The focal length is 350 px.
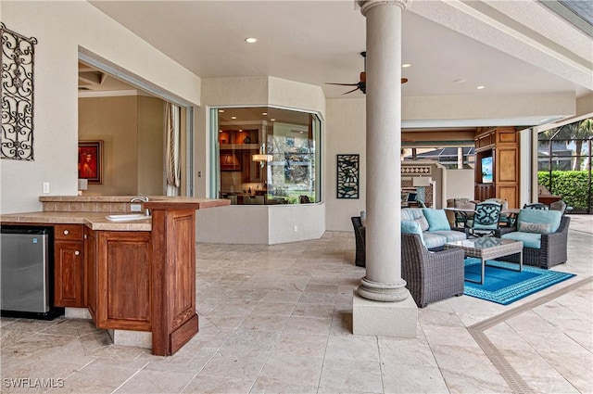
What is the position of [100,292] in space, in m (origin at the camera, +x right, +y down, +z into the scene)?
(-1.45, 0.71, 2.61)

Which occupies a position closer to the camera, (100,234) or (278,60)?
(100,234)

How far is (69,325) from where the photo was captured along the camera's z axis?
3.03 meters

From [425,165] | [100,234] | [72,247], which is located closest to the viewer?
[100,234]

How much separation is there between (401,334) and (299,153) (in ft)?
17.6

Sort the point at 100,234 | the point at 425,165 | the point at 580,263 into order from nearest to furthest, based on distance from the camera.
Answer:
the point at 100,234
the point at 580,263
the point at 425,165

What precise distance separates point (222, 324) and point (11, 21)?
3505 mm

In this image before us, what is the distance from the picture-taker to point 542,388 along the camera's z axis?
2131 mm

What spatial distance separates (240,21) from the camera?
4.78 m

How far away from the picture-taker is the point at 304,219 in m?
7.69

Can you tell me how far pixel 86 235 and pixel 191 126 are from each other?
15.8 feet

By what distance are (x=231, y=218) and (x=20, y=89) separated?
428cm

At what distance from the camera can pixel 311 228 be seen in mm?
7855

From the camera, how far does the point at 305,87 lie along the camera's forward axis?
7.67 m

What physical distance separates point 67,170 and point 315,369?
353cm

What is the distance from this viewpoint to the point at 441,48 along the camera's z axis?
5.69 metres

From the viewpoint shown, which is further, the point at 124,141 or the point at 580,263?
the point at 124,141

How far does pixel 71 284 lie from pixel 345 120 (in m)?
7.14

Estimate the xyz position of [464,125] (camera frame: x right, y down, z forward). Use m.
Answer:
(4.71, -2.00, 9.88)

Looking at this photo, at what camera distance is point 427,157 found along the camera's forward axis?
17.9m

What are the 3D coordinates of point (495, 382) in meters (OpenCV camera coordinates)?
(1.23, 1.15, 2.19)

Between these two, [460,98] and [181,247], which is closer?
[181,247]

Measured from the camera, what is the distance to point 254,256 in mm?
6012
